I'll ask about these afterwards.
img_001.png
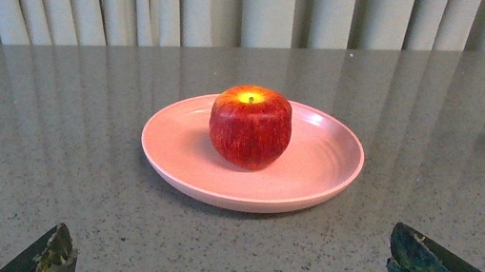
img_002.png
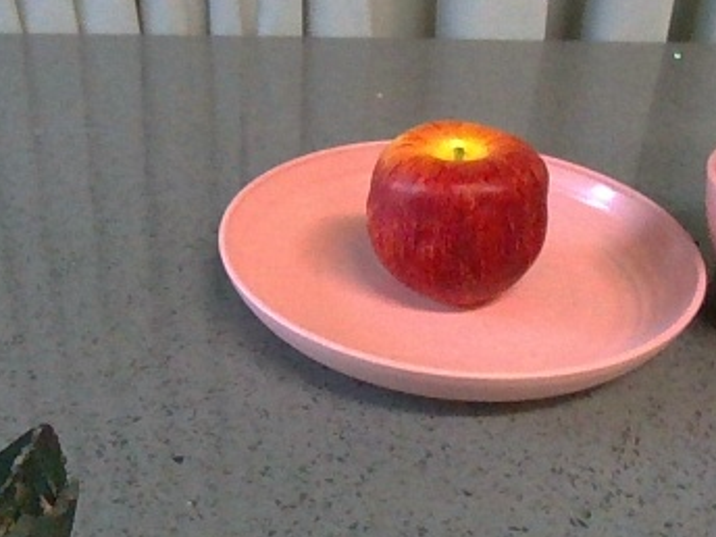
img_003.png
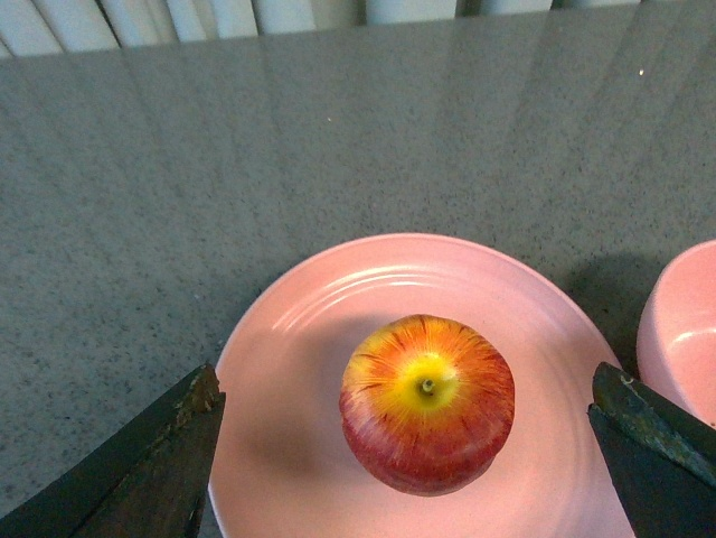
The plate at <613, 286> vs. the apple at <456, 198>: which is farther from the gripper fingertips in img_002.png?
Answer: plate
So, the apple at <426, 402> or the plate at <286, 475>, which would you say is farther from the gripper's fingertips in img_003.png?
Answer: plate
